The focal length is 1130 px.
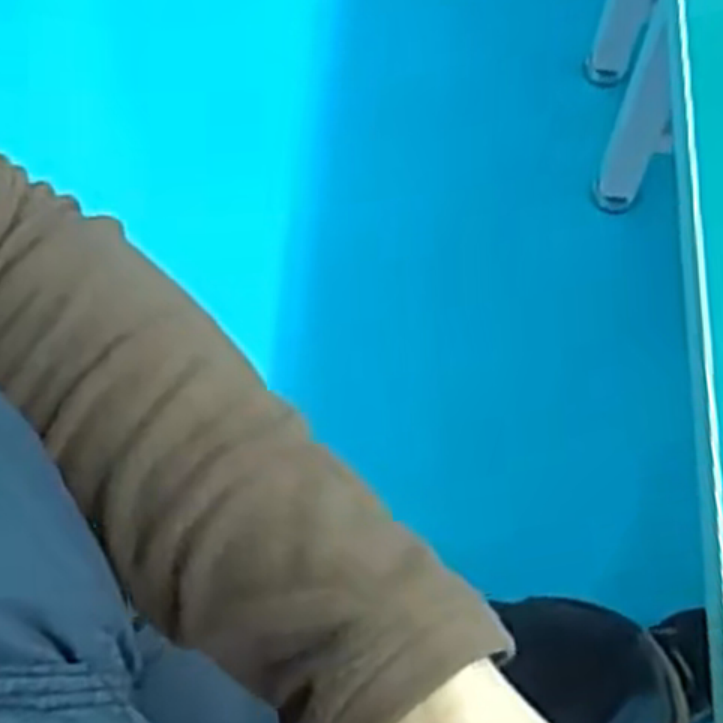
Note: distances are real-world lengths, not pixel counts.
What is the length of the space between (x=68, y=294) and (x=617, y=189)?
105.7 cm

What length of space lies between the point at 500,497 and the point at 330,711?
129.1 centimetres

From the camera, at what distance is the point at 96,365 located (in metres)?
0.299

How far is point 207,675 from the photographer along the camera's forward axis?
386mm

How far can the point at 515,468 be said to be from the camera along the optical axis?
1535mm

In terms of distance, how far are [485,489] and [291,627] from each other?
4.252 ft

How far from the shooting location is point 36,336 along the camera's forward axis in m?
0.305

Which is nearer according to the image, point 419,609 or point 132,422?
point 419,609

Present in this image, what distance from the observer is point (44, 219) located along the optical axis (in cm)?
32.5

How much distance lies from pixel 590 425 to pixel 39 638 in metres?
1.289

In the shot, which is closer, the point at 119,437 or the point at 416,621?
the point at 416,621

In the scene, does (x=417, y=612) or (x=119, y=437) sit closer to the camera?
(x=417, y=612)

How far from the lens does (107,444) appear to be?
29.1 cm

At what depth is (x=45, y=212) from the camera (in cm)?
32.8

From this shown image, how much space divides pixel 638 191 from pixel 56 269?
106.0 cm

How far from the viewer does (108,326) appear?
0.999 ft

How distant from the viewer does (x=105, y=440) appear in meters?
0.291

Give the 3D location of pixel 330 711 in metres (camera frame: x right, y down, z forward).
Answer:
(-0.007, 0.078, 0.254)

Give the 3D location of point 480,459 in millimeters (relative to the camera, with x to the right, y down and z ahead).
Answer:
(164, 135, 1558)

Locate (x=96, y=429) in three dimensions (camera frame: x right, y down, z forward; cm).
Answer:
(-6.8, 1.8, 29.2)
